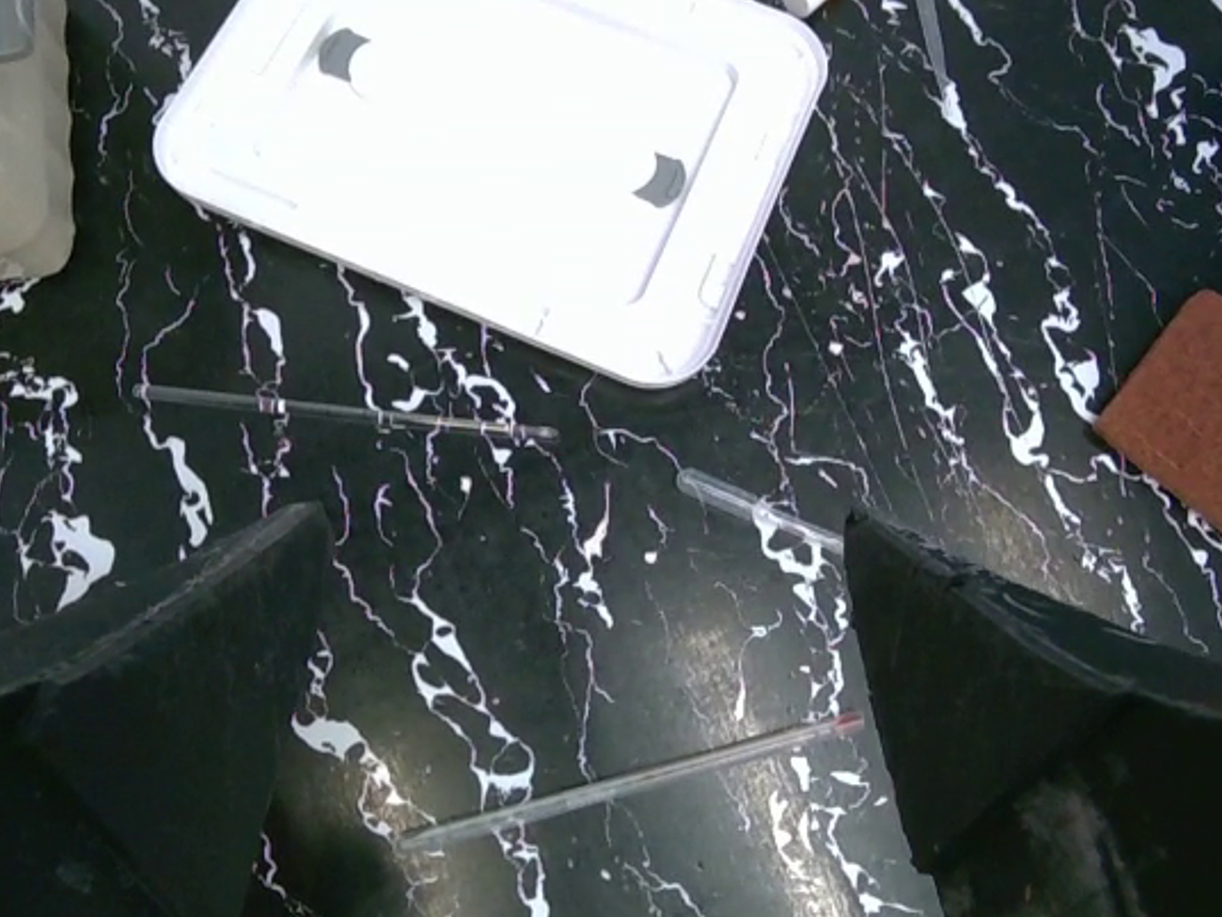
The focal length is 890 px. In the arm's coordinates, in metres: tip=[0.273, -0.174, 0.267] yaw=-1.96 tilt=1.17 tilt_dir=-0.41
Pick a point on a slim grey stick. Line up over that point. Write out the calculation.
Slim grey stick: pixel (618, 788)
Going straight down, the gripper lands at: (565, 627)
Gap right in the picture ≈ 0.024 m
Gap up in the picture ≈ -0.066 m
Picture right, in the arm's axes = (cos(yaw), sin(yaw)) = (cos(-1.96), sin(-1.96)) = (-0.379, -0.925)
Picture up, in the arm's axes = (-sin(yaw), cos(yaw)) = (0.925, -0.379)
Move = gap right × picture right + gap up × picture up = 0.024 × (-0.379, -0.925) + (-0.066) × (0.925, -0.379) = (-0.070, 0.003) m
New position = tip + move = (0.273, -0.174) + (-0.070, 0.003) = (0.203, -0.171) m
Length of the move = √((-0.070)² + 0.003²) = 0.070 m
Lined up to begin with (within 0.02 m)? 0.070 ≥ 0.02, so no
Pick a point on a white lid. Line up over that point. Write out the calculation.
White lid: pixel (541, 140)
Going straight down, the gripper lands at: (565, 627)
Gap right in the picture ≈ -0.017 m
Gap up in the picture ≈ 0.241 m
Picture right, in the arm's axes = (cos(yaw), sin(yaw)) = (cos(-1.96), sin(-1.96)) = (-0.379, -0.925)
Picture up, in the arm's axes = (-sin(yaw), cos(yaw)) = (0.925, -0.379)
Move = gap right × picture right + gap up × picture up = -0.017 × (-0.379, -0.925) + 0.241 × (0.925, -0.379) = (0.229, -0.076) m
New position = tip + move = (0.273, -0.174) + (0.229, -0.076) = (0.502, -0.250) m
Length of the move = √(0.229² + (-0.076)²) = 0.241 m
Lined up to begin with (within 0.02 m)? 0.241 ≥ 0.02, so no
